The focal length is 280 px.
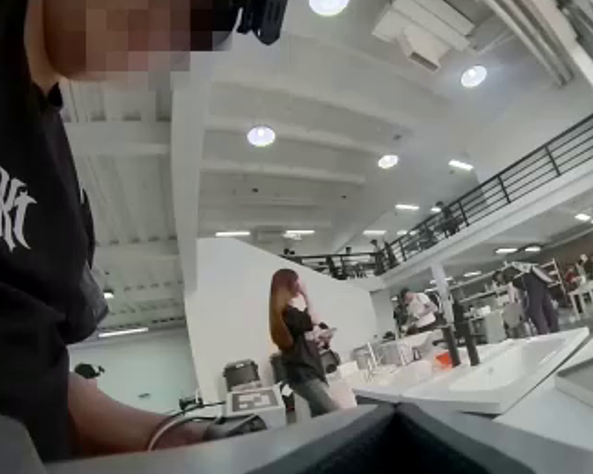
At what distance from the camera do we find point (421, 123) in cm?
511.1

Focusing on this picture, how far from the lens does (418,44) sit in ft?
11.885

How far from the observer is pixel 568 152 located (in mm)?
3379

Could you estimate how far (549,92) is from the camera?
3598 millimetres

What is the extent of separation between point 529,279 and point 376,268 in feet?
12.679

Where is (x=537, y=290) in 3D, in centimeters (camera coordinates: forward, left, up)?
(300.0, -351.6, -74.8)

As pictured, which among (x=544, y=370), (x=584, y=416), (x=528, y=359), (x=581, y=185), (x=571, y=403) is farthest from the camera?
(x=581, y=185)

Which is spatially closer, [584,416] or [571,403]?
[584,416]

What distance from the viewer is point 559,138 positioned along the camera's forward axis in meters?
3.497

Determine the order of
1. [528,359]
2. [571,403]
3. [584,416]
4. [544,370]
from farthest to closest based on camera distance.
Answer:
1. [528,359]
2. [544,370]
3. [571,403]
4. [584,416]

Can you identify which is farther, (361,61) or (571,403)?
(361,61)

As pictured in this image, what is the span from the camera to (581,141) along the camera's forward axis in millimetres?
3158

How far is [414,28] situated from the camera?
3.535 metres

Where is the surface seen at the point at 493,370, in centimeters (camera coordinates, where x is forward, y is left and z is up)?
(78.3, -71.7, -51.2)

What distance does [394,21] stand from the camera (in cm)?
345.5

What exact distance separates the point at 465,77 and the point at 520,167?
209.7cm

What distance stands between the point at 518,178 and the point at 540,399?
5.616 meters

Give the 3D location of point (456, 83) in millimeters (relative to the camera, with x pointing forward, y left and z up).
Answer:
(4350, -2807, 3066)

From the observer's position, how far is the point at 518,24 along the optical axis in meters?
2.819

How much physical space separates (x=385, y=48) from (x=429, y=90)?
4.025 ft

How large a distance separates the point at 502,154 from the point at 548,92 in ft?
5.314

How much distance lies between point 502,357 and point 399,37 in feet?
15.191
